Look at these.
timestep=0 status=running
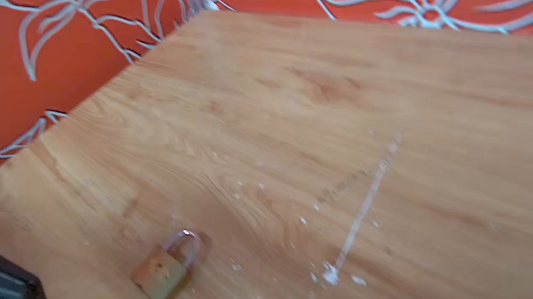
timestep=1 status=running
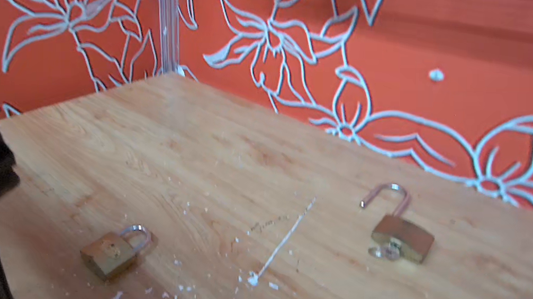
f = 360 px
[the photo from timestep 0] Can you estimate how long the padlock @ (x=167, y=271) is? My estimate is 7.6 centimetres.
